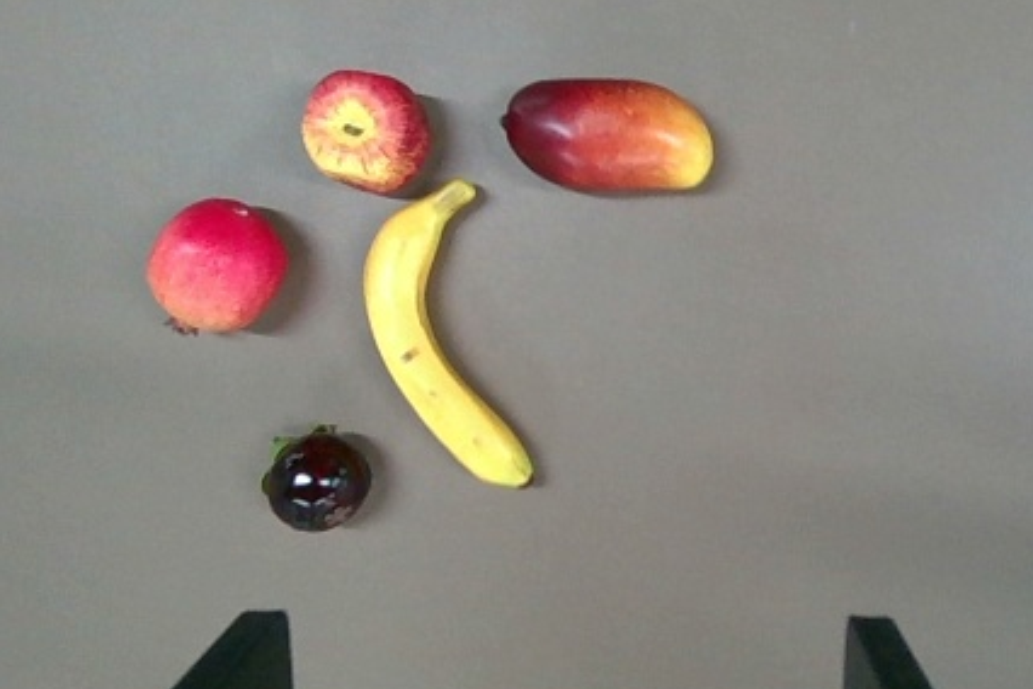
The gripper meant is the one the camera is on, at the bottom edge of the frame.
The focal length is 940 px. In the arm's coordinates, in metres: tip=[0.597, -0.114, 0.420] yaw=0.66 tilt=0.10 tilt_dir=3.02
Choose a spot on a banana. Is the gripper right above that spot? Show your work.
Banana: pixel (401, 260)
Spot straight below the gripper: (659, 394)
Error right in the image: about -0.151 m
Error up in the image: about 0.086 m
Image right, in the arm's axes = (cos(yaw), sin(yaw)) = (cos(0.66), sin(0.66)) = (0.790, 0.613)
Image up, in the arm's axes = (-sin(yaw), cos(yaw)) = (-0.613, 0.790)
Move = error right * image right + error up * image up = -0.151 * (0.790, 0.613) + 0.086 * (-0.613, 0.790) = (-0.172, -0.025) m
New position = tip + move = (0.597, -0.114) + (-0.172, -0.025) = (0.425, -0.139) m
Distance to move = sqrt((-0.172)^2 + (-0.025)^2) = 0.174 m
Lined up (within 0.02 m)? 0.174 >= 0.02, so no
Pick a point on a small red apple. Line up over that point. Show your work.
Small red apple: pixel (367, 127)
Spot straight below the gripper: (659, 394)
Error right in the image: about -0.160 m
Error up in the image: about 0.161 m
Image right, in the arm's axes = (cos(yaw), sin(yaw)) = (cos(0.66), sin(0.66)) = (0.790, 0.613)
Image up, in the arm's axes = (-sin(yaw), cos(yaw)) = (-0.613, 0.790)
Move = error right * image right + error up * image up = -0.160 * (0.790, 0.613) + 0.161 * (-0.613, 0.790) = (-0.225, 0.029) m
New position = tip + move = (0.597, -0.114) + (-0.225, 0.029) = (0.372, -0.085) m
Distance to move = sqrt((-0.225)^2 + 0.029^2) = 0.227 m
Lined up already (within 0.02 m)? 0.227 >= 0.02, so no
